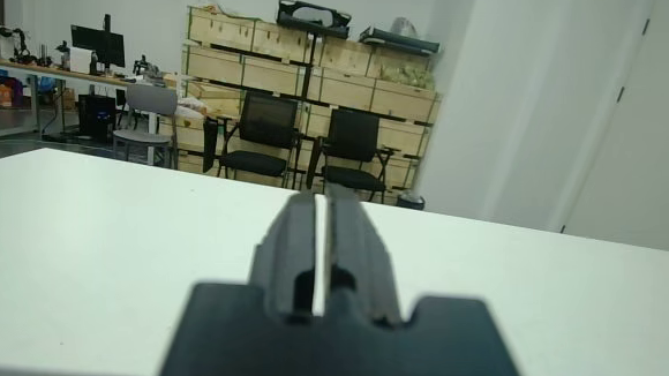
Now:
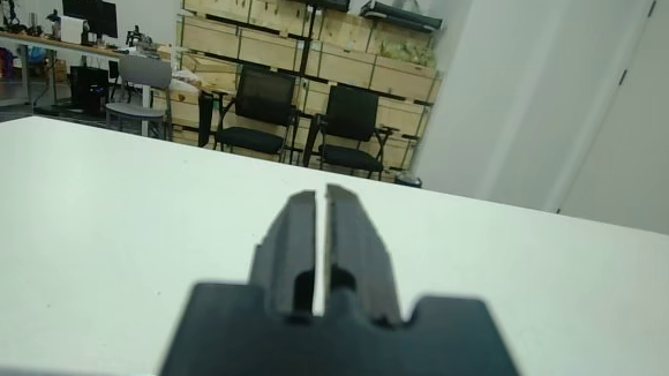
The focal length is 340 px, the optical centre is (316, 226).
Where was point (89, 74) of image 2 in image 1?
[97, 102]
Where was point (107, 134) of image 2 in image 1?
[113, 161]
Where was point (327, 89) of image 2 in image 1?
[328, 112]
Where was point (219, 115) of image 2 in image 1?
[224, 140]
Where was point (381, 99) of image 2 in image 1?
[381, 121]
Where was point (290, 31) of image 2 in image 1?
[291, 58]
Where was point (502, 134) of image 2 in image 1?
[503, 152]
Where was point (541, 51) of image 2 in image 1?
[538, 71]
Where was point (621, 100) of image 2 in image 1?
[620, 117]
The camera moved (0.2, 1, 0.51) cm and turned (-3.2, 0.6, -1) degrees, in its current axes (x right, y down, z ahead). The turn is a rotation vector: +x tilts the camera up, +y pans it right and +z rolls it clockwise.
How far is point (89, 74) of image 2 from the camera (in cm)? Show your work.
Match in image 1: (97, 102)
Lens distortion: small
With the camera's turn undone = (97, 102) rotated by (3.2, -0.6, 1) degrees = (89, 75)
Disparity in y = 75 − 74 = 1 px, too small to triangulate
Depth by eye ≈ 305.7 cm
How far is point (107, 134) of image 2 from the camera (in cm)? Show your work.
Match in image 1: (113, 161)
Lens distortion: small
With the camera's turn undone = (113, 161) rotated by (3.2, -0.6, 1) degrees = (107, 137)
Disparity in y = 137 − 134 = 3 px, too small to triangulate
Depth by eye ≈ 57.5 cm
